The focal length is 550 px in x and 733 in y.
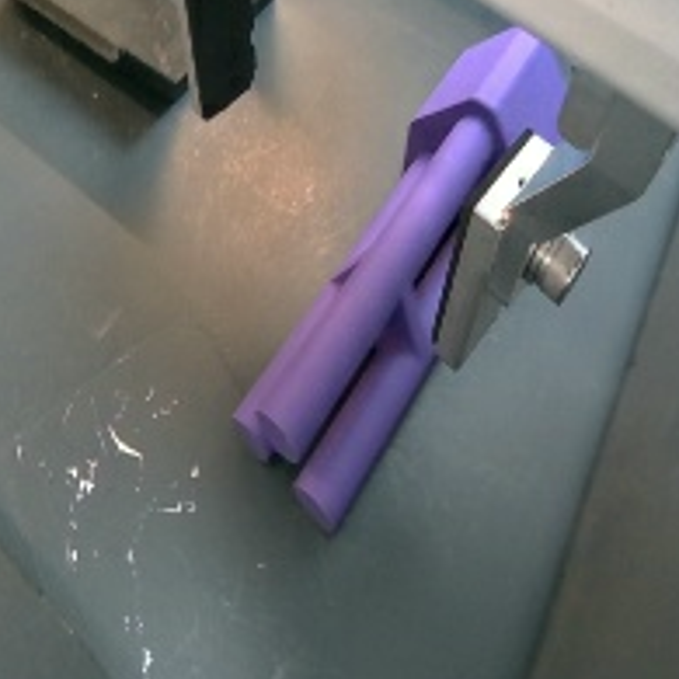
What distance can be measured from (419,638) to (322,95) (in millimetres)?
179

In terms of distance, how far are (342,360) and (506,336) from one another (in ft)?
0.262

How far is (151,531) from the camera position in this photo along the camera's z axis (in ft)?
0.554

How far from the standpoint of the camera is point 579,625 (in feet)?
0.510

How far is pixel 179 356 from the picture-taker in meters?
0.193

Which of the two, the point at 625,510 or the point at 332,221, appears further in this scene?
the point at 332,221

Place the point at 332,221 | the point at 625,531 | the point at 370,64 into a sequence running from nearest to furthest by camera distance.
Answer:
the point at 625,531
the point at 332,221
the point at 370,64

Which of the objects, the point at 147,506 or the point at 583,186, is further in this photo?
the point at 147,506

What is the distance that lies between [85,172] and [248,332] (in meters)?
0.095

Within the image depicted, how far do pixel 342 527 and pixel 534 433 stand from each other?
0.233 ft

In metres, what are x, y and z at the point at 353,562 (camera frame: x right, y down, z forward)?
(0.004, 0.051, 0.171)

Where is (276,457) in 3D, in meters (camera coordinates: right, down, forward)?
(-0.021, 0.029, 0.182)

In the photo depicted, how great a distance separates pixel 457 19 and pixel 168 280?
0.186 meters

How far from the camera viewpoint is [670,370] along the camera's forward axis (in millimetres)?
185

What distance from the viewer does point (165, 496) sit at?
173 mm

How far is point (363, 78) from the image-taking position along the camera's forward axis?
260 millimetres

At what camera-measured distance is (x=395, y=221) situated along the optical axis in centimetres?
17.3

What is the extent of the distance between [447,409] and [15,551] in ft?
0.472

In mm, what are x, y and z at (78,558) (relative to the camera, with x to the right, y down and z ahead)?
(-80, 50, 164)

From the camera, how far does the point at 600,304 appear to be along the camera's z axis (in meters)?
0.216

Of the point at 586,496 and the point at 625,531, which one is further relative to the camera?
the point at 586,496

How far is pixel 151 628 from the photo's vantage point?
158mm

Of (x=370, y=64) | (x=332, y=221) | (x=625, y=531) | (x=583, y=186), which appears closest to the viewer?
(x=583, y=186)
